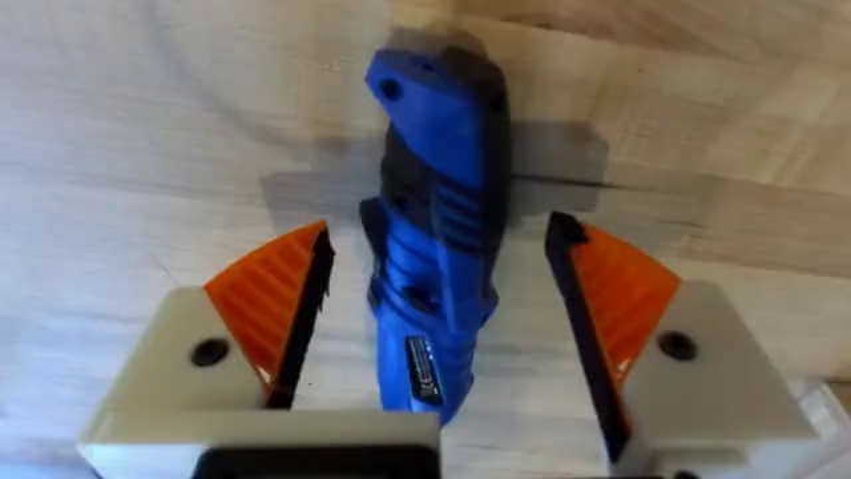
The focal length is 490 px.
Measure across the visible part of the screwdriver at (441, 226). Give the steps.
True span ≈ 6.1 cm
Endpoints: (362, 223), (503, 230)
Span in the image = sqrt((503 - 362)^2 + (230 - 223)^2) = 141 px
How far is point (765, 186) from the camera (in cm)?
22.0
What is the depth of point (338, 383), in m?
0.290
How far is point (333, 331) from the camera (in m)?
0.265
